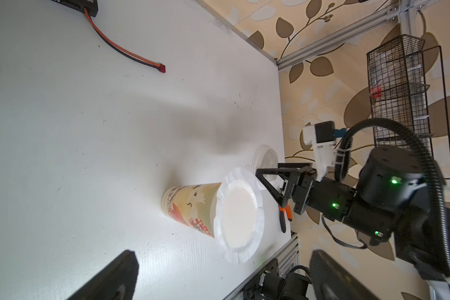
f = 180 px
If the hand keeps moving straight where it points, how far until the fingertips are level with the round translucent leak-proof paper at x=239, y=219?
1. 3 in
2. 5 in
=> 2
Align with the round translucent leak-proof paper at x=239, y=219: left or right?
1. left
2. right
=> 2
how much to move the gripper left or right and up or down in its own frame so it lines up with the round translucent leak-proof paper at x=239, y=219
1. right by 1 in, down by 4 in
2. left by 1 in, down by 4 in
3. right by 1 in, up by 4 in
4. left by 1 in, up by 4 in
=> 1
